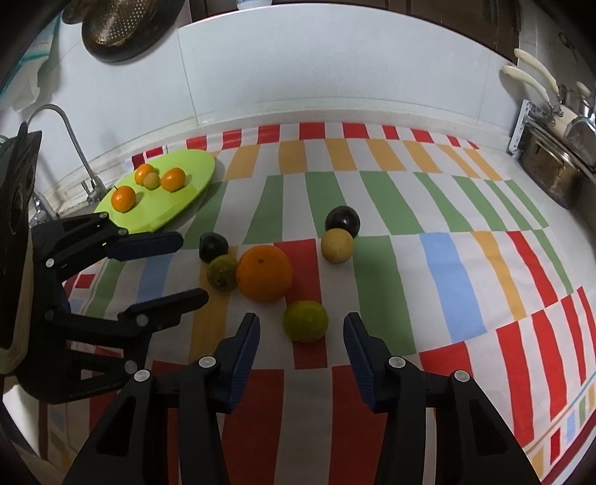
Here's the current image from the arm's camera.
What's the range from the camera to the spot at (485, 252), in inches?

7.2 inches

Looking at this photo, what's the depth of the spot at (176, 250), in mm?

158 millimeters

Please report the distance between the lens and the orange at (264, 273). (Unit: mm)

147 millimeters

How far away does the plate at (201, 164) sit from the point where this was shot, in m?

0.287 meters

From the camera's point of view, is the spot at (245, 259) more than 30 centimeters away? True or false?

False

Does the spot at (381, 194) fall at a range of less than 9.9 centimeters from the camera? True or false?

False

